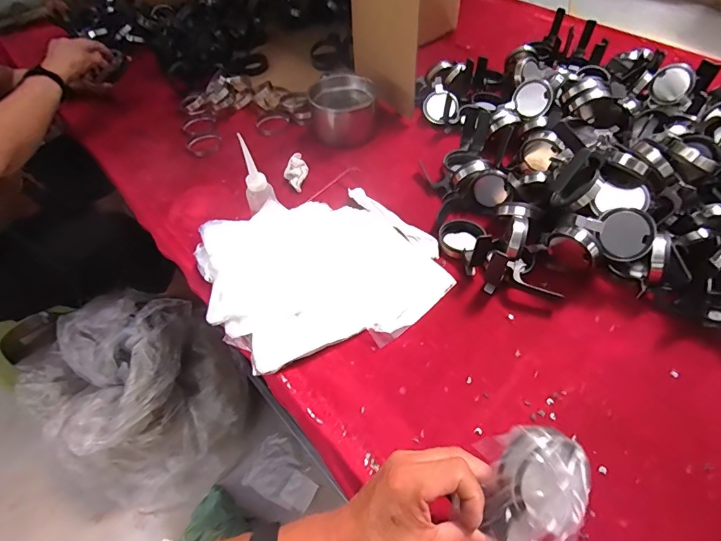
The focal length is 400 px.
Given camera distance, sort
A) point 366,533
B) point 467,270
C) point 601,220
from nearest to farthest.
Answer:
point 366,533 < point 601,220 < point 467,270

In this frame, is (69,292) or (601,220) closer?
(601,220)

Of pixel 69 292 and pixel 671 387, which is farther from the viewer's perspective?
pixel 69 292

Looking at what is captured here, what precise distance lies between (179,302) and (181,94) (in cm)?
52.4

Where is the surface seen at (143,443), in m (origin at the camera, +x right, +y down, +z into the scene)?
(-0.516, 0.411, 0.963)

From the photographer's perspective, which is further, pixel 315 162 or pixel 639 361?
pixel 315 162

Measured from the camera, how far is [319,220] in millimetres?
654

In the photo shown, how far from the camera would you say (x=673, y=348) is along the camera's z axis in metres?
0.527

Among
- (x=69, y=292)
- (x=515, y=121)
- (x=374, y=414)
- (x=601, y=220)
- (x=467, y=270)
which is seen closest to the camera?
(x=374, y=414)

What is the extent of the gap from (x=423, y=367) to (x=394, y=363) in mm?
37

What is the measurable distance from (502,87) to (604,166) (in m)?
0.450

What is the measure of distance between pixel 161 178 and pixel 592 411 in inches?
31.35

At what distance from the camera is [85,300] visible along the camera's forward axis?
3.345 ft

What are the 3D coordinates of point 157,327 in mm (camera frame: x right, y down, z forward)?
(-503, 142, 1000)

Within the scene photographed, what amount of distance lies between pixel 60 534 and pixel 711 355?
147.4 centimetres

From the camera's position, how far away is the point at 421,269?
61.2cm

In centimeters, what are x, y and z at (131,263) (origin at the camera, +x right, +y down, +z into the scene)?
(-57.2, -1.7, 101.1)

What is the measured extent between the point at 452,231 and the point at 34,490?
1.332 m

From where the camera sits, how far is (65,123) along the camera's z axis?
1067mm

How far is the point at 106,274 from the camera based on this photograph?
3.236ft

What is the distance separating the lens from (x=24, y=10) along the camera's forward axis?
1.256 m

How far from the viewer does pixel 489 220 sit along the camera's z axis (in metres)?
0.676

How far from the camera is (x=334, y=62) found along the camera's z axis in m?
1.042
